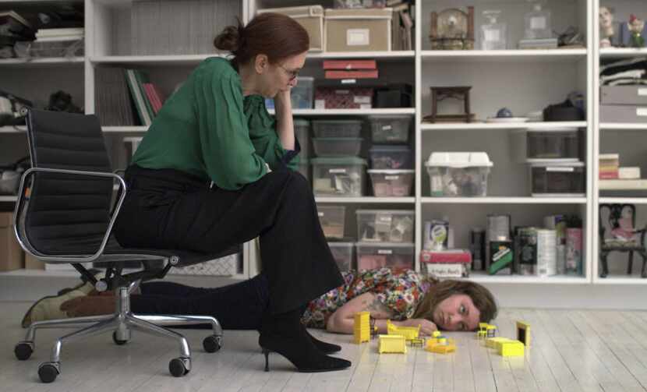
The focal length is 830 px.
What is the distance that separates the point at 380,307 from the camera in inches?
128

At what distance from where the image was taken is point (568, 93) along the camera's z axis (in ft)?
14.2

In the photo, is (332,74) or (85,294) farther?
(332,74)

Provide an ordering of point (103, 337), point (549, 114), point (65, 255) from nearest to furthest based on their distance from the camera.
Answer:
point (65, 255), point (103, 337), point (549, 114)

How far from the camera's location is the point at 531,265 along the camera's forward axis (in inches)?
159

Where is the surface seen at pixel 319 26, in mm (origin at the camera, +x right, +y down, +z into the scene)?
(-17, -823, 4059)

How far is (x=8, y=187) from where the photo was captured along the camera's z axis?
427 cm

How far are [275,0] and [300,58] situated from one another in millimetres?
1779

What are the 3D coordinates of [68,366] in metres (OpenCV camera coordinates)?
(-0.82, 0.55, 2.68)

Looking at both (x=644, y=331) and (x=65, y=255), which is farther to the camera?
(x=644, y=331)

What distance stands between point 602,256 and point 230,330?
1864 mm

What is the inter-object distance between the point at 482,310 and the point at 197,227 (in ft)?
4.33

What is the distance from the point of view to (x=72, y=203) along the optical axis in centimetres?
281

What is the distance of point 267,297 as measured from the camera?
10.8ft

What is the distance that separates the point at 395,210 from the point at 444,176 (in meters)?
0.29

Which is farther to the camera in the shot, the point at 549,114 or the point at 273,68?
the point at 549,114

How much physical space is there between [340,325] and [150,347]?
0.74 meters

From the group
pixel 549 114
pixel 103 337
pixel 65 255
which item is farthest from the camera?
pixel 549 114

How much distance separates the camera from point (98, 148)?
3.02m

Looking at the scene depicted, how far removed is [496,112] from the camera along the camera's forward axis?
4.35m

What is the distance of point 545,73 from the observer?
4.36m

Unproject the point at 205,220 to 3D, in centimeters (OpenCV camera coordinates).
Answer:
(-36, 7, 255)

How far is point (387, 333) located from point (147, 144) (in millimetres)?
1202
